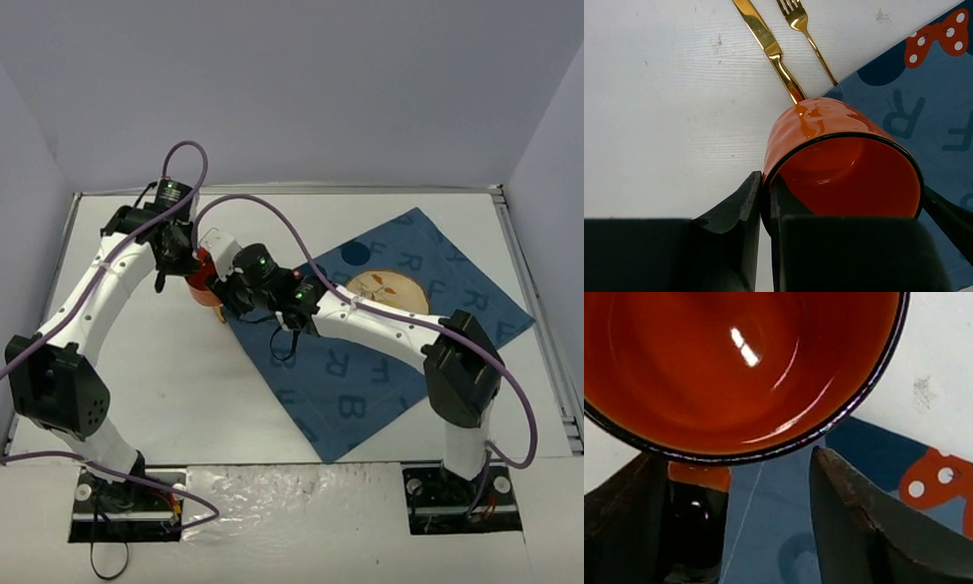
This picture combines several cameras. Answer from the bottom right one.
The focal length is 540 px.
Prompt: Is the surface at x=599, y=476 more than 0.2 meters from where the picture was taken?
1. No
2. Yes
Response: 2. Yes

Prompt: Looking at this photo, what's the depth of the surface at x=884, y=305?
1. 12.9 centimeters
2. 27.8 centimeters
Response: 1. 12.9 centimeters

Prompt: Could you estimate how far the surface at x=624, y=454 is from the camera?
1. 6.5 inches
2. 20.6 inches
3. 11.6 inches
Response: 3. 11.6 inches

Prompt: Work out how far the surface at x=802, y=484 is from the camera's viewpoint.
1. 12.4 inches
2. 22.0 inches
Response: 1. 12.4 inches

